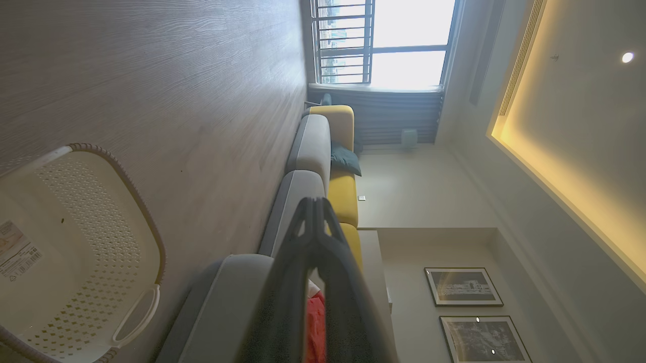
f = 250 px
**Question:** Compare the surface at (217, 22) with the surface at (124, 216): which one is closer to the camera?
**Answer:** The surface at (124, 216).

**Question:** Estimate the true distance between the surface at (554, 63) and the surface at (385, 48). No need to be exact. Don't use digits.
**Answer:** Seven feet.

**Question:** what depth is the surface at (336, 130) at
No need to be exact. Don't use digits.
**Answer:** Ten feet.

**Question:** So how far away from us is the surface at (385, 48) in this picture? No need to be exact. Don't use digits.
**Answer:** Twelve feet.

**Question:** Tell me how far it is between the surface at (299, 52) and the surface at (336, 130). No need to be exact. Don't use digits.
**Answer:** Three feet.

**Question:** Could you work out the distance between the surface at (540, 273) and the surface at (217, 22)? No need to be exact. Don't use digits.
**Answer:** Ten feet.

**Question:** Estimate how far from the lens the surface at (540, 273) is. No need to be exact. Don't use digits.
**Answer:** Seven feet.

